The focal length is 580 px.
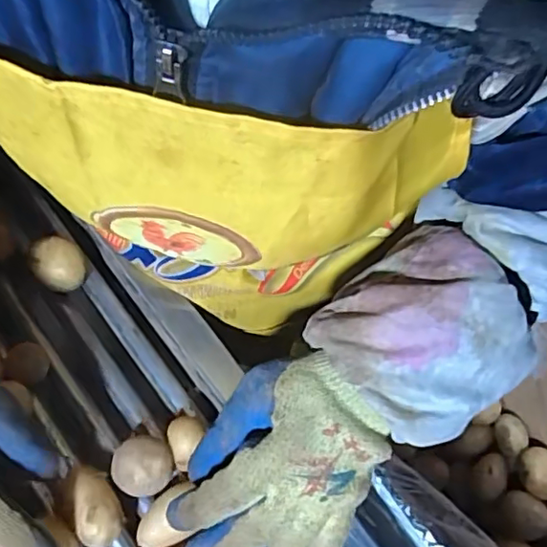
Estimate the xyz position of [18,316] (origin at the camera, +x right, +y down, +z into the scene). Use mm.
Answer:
(-218, 36, 499)

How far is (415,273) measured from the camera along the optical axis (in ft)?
1.174

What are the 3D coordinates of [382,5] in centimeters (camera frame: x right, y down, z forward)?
(2.6, -6.5, 14.1)

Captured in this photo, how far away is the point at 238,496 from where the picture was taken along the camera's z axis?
33.9 centimetres

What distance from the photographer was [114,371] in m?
0.485

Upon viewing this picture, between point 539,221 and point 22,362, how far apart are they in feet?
1.292

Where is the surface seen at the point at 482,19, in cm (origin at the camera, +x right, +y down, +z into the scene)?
(4.6, -5.6, 12.9)

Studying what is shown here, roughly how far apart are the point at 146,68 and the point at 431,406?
238mm

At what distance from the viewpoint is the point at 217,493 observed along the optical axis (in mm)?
344

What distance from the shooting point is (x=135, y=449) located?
1.402 ft

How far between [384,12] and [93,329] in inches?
16.26

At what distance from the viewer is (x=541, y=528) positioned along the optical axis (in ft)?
2.014

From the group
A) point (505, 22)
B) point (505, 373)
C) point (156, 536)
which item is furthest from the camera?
point (156, 536)

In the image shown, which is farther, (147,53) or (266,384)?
(266,384)

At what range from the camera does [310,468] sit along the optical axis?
1.091 feet

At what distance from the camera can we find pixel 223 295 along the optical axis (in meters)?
0.442

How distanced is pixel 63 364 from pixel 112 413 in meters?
0.058

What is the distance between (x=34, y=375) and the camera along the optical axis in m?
0.468

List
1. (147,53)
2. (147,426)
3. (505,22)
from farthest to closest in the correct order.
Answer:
(147,426) → (147,53) → (505,22)

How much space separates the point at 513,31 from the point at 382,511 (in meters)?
0.394

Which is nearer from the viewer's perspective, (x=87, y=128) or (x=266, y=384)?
(x=87, y=128)

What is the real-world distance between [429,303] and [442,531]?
0.195 metres

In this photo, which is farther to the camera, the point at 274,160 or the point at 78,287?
the point at 78,287
